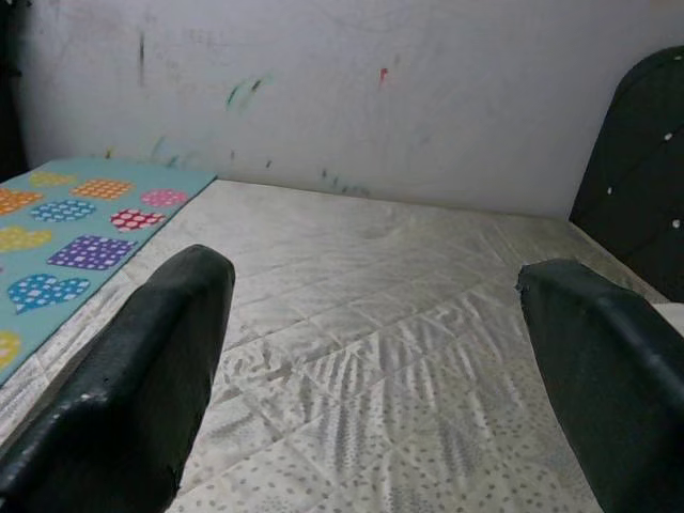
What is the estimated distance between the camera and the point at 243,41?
1.259 m

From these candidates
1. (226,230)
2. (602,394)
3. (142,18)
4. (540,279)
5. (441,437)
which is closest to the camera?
(602,394)

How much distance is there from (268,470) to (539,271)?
1.618 ft

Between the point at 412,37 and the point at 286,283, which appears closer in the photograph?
the point at 286,283

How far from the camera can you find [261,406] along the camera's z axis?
1.935 ft

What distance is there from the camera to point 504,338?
808mm

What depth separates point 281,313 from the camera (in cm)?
78.9

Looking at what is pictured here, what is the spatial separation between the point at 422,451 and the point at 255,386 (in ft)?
0.794

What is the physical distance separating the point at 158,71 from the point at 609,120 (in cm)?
134.0

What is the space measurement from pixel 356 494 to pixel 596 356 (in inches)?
19.25

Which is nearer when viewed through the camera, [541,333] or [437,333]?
[541,333]

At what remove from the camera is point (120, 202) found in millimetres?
1126

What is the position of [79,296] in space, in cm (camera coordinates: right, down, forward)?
(-45.8, 7.6, 76.2)

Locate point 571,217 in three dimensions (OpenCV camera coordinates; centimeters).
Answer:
(74.2, -11.6, 142.0)

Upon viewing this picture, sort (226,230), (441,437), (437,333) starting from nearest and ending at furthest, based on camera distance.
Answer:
(441,437) → (437,333) → (226,230)

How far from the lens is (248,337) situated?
0.719 metres

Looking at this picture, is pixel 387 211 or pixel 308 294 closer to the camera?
pixel 308 294

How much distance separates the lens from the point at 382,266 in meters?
0.998

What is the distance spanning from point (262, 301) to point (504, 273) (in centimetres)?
58.5

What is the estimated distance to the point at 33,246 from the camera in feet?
2.924

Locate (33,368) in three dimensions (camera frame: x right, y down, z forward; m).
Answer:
(-0.427, 0.159, 0.606)

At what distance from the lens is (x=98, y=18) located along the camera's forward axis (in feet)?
4.076

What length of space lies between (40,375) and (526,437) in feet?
2.191
